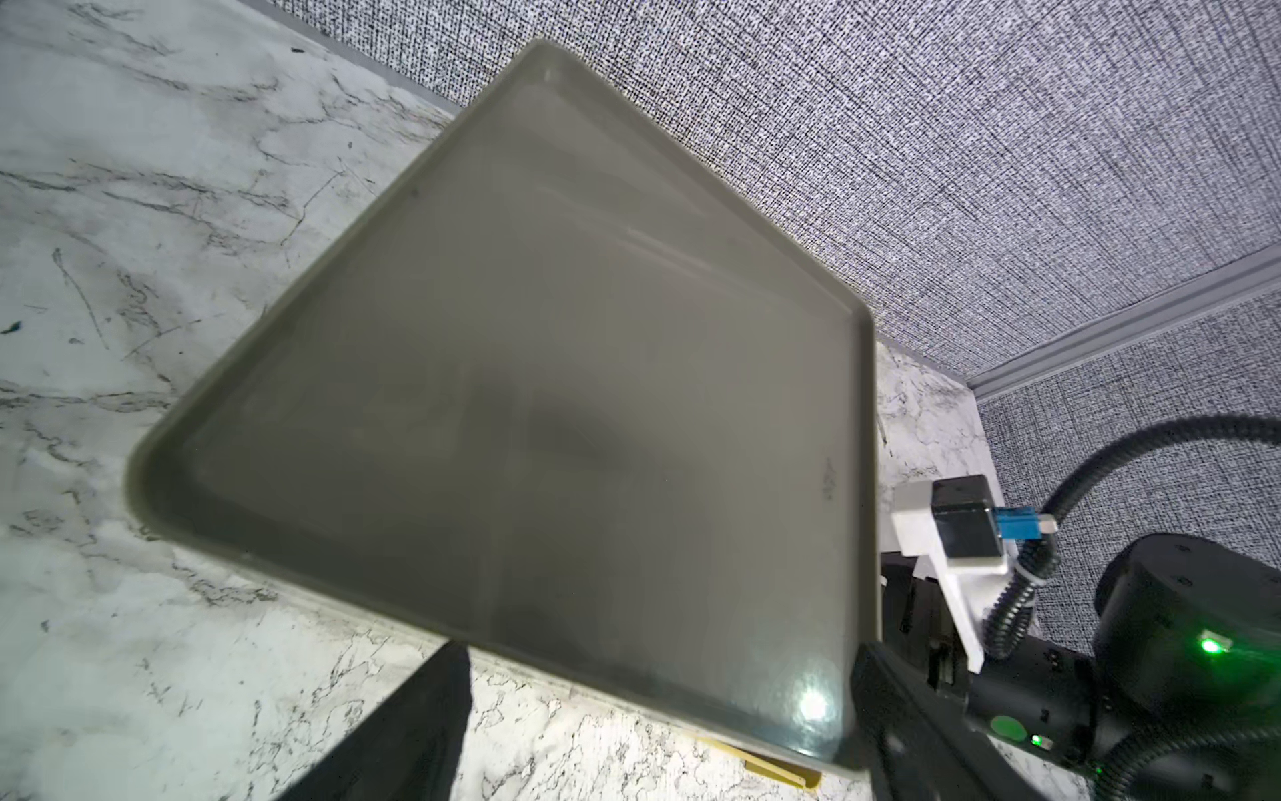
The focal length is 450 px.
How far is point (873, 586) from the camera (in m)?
0.168
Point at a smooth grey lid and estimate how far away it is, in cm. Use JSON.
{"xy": [531, 432], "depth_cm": 12.6}
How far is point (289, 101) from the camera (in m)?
0.332
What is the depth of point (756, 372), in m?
0.179
